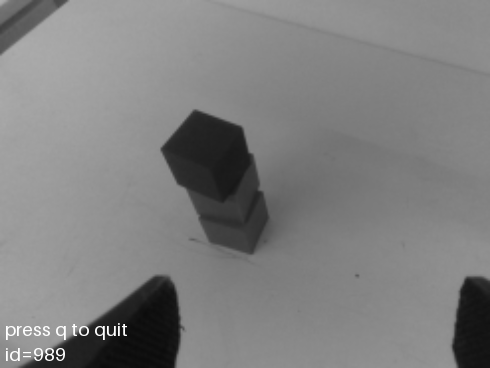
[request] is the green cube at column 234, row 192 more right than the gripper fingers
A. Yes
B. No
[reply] B. No
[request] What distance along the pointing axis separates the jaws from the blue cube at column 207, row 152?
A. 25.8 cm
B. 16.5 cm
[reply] A. 25.8 cm
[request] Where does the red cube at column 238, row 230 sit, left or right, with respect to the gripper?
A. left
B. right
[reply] A. left
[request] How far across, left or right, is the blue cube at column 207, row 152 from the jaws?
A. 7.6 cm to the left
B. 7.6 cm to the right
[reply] A. 7.6 cm to the left
